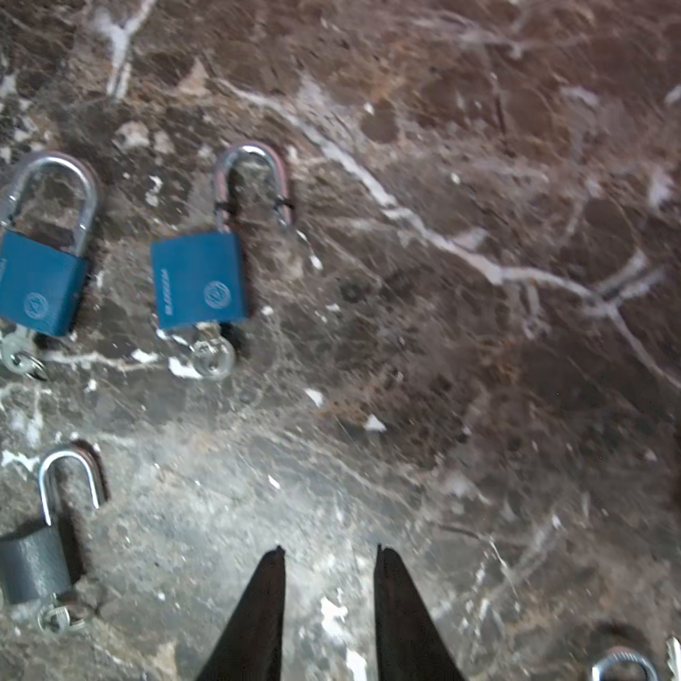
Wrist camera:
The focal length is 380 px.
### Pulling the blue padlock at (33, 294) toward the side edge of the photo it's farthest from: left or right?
right

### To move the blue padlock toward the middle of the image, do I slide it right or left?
right

